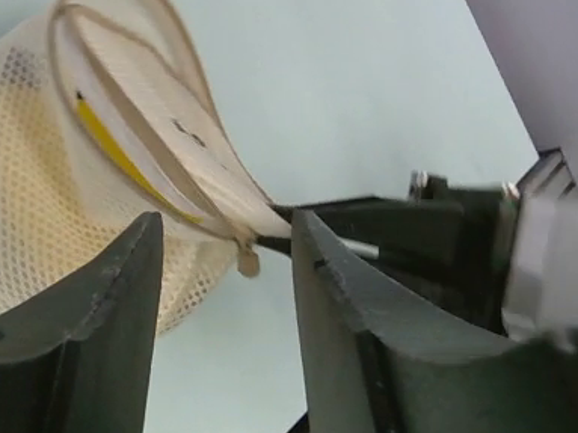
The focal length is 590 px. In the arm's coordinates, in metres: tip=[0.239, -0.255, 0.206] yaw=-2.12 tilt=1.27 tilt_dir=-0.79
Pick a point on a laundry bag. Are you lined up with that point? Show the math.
Laundry bag: pixel (88, 127)
Going straight down, the gripper lands at: (8, 276)
Offset right in the picture ≈ 0.001 m
Offset up in the picture ≈ 0.052 m
Picture right, in the arm's axes = (cos(yaw), sin(yaw)) = (cos(-2.12), sin(-2.12)) = (-0.522, -0.853)
Picture up, in the arm's axes = (-sin(yaw), cos(yaw)) = (0.853, -0.522)
Move = offset right × picture right + offset up × picture up = 0.001 × (-0.522, -0.853) + 0.052 × (0.853, -0.522) = (0.044, -0.028) m
Target = tip + move = (0.239, -0.255) + (0.044, -0.028) = (0.283, -0.283) m
Distance to move = √(0.044² + (-0.028)²) = 0.052 m
Lined up (within 0.02 m)? 0.052 ≥ 0.02, so no
